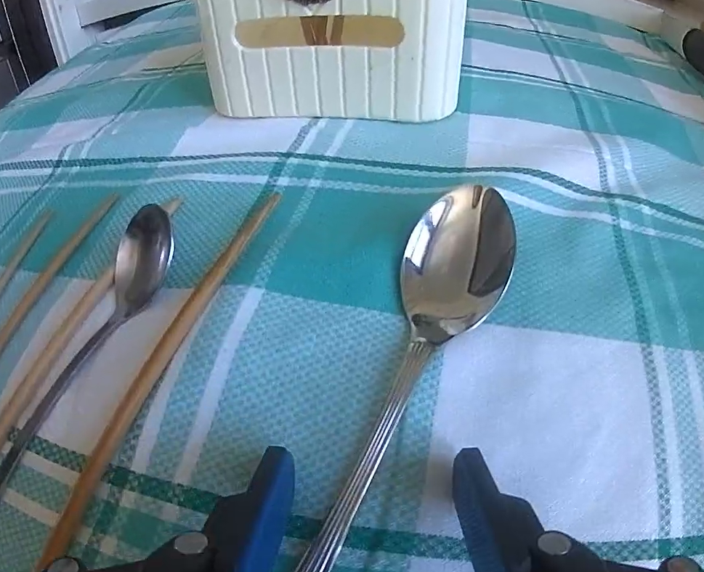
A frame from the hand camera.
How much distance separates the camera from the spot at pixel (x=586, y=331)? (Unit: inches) 5.8
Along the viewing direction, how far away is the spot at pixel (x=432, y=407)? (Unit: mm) 132
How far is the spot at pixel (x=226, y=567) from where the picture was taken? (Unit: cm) 6.7
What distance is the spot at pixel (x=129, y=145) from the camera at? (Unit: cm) 26.1
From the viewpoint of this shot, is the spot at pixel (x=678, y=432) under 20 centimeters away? Yes.
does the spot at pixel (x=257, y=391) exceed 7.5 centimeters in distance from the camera Yes.
